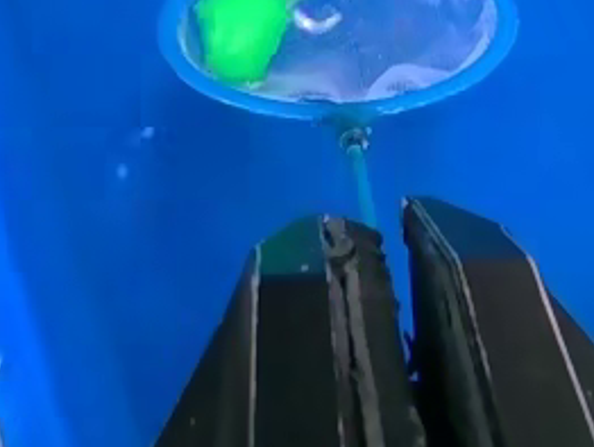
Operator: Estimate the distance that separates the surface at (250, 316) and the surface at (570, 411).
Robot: 25 millimeters
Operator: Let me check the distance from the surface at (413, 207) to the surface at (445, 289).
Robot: 16 millimeters
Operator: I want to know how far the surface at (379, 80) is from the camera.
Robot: 188 millimeters
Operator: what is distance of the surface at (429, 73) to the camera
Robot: 188 millimeters
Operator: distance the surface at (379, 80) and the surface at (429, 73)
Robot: 11 millimeters
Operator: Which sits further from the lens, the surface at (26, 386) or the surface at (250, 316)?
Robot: The surface at (26, 386)
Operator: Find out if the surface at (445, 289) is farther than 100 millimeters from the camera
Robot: No
